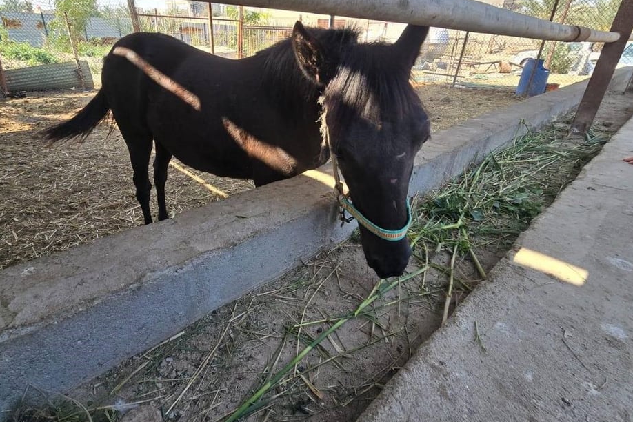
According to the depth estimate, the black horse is 1.4 m from the camera.
